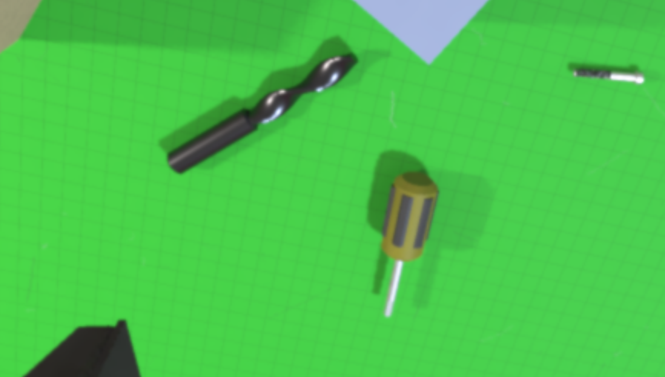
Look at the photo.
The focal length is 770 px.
Input: The bolt near (610, 74) is how far from the screwdriver near (407, 223)? Tell me briefly.
Output: It's about 117 mm.
Input: Is the bolt near (610, 74) less than 800 mm from the camera?
Output: Yes
Input: Find the distance between the screwdriver near (407, 223) and the camera. Tell me briefly.
Output: Looks like 368 mm.
Input: depth of the spot at (34, 106)
Tell me briefly.
Output: 376 mm or so.
Input: What is the true 3D distance from the spot at (34, 106) to the spot at (662, 76)? Tell me briefly.
Output: Looks like 292 mm.
Input: distance camera the spot at (26, 343)
Tell me briefly.
Output: Somewhere near 440 mm.
Input: how far apart the spot at (26, 343) and the spot at (415, 153)
Tell me briefly.
Output: I get 239 mm.
